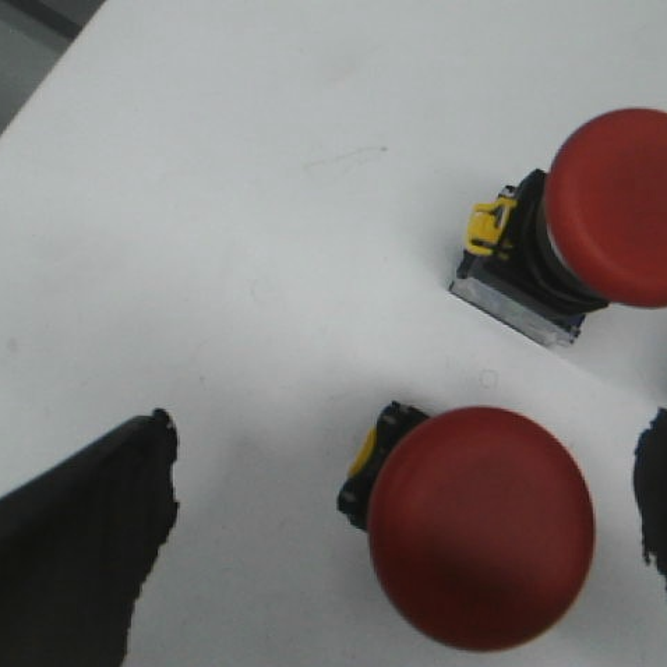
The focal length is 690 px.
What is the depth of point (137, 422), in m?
0.11
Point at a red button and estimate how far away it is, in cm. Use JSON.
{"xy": [482, 522], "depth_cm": 11.6}
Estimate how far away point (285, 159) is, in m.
0.20
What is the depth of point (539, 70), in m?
0.22
